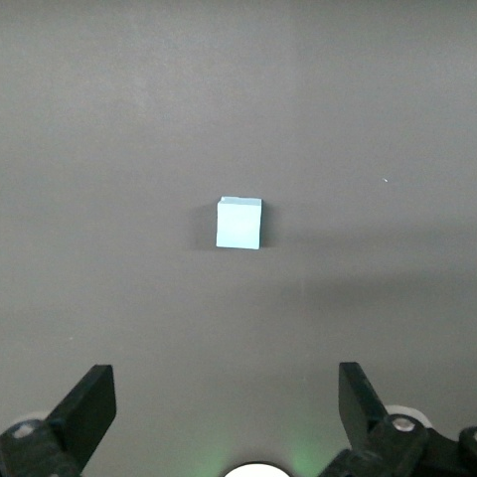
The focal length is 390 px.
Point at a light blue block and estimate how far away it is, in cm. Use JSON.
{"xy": [239, 213], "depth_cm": 51.2}
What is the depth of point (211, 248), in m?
0.580
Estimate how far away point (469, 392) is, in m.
0.631
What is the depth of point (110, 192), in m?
0.562
